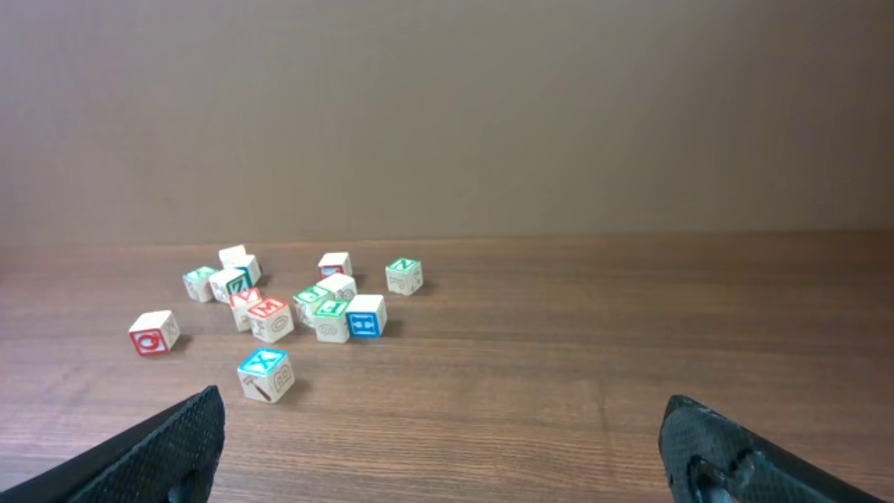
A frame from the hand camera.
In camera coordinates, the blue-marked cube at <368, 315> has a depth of 0.43 meters.
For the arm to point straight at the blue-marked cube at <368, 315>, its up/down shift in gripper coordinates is 0.16 meters down.
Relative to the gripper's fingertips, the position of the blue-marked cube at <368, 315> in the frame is higher.
